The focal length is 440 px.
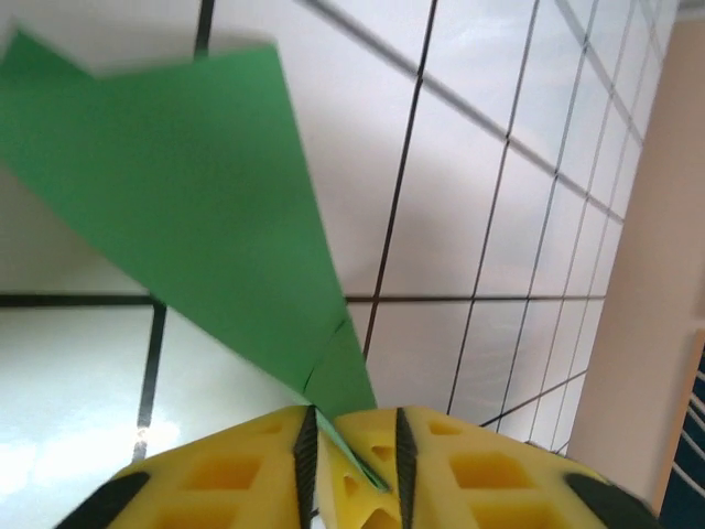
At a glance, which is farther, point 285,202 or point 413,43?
point 413,43

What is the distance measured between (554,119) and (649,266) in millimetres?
398

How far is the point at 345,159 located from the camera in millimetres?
166

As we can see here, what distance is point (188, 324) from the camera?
0.433ft

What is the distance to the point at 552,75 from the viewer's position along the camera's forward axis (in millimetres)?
296

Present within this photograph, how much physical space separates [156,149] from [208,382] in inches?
2.92

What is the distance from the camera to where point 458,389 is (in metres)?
0.28

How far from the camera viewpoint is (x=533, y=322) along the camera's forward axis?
0.37 meters

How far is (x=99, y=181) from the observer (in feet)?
0.34

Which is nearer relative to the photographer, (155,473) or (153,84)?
(155,473)

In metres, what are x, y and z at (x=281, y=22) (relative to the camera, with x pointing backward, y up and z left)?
(-0.134, 0.076, 0.021)

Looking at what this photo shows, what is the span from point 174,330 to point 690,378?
677 mm

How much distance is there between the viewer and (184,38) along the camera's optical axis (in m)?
0.11

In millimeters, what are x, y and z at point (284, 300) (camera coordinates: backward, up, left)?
(-156, -12, 23)

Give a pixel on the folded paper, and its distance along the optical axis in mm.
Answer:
(188, 187), 121 mm

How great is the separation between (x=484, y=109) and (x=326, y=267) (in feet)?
0.45

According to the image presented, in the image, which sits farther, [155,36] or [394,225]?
[394,225]

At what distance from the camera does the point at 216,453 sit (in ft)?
0.23
